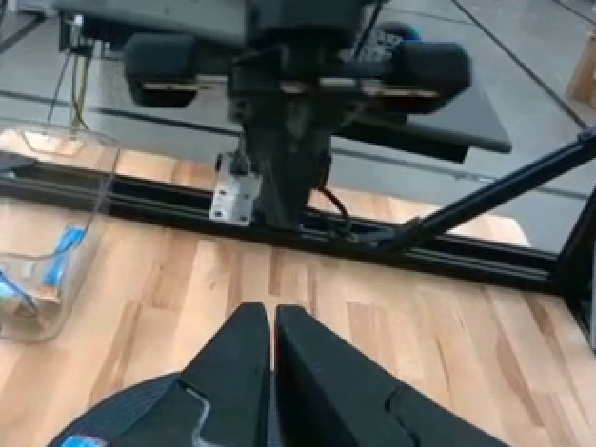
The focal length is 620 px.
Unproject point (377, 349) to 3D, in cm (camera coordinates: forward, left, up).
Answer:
(63.9, -7.8, -12.7)

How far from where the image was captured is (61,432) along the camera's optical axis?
0.46m

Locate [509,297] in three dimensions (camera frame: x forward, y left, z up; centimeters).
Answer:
(76.9, -24.6, -8.8)

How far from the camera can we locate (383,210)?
2.872 ft

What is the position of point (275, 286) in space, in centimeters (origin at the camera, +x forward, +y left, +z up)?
(69.0, 2.8, -7.0)

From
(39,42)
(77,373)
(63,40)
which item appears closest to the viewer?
(77,373)

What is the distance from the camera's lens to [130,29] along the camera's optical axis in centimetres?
97.2

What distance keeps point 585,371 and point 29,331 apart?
563 mm

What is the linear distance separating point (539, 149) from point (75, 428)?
3340mm

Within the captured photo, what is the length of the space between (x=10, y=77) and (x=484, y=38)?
140.87 inches

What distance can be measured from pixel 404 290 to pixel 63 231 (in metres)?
0.40

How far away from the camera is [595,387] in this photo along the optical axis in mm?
665

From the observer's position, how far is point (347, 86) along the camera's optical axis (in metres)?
0.34

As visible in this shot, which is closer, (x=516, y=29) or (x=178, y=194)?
(x=178, y=194)

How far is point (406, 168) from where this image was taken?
2894 mm

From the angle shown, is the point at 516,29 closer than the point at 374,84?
No

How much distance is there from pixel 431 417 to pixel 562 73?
512.9 cm

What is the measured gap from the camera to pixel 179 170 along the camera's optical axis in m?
0.86

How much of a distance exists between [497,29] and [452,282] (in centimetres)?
499.2

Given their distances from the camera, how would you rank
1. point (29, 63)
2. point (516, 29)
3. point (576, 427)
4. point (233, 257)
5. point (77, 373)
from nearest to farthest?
point (77, 373)
point (576, 427)
point (233, 257)
point (29, 63)
point (516, 29)

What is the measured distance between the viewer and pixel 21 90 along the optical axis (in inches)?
116.25

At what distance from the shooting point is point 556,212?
2893mm

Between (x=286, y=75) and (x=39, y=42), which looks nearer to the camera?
(x=286, y=75)
